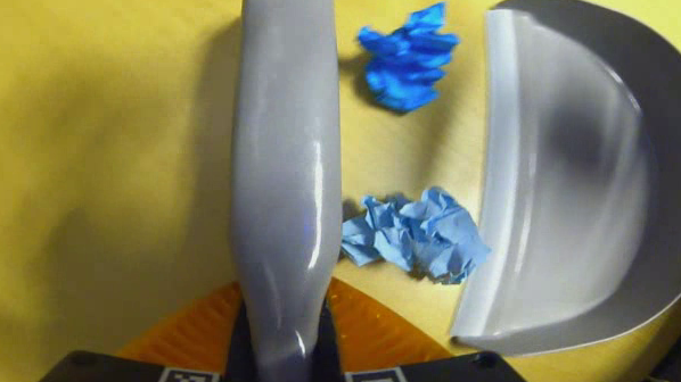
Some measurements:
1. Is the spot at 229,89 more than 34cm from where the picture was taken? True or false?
False
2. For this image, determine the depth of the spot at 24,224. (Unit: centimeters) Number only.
13.6
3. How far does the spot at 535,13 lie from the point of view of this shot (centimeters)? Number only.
18.0
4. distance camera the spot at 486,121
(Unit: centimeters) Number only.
17.7
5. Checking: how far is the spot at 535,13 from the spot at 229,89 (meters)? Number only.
0.193
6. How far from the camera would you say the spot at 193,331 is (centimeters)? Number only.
9.7
